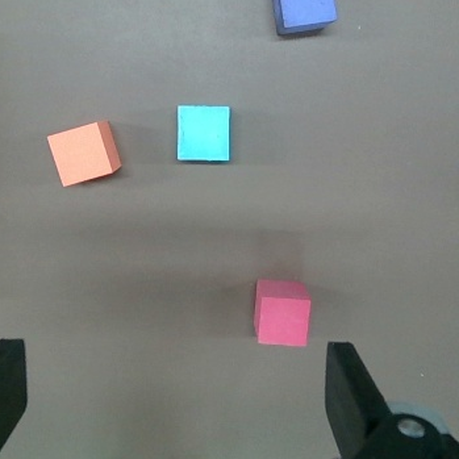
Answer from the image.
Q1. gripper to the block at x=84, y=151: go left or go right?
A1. left

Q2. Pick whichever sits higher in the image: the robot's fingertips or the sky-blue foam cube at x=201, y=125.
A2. the sky-blue foam cube at x=201, y=125

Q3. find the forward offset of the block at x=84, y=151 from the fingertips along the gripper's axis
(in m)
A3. 0.414 m

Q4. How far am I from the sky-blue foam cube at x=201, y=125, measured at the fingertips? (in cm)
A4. 42.0 cm

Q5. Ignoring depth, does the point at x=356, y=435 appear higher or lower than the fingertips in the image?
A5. lower

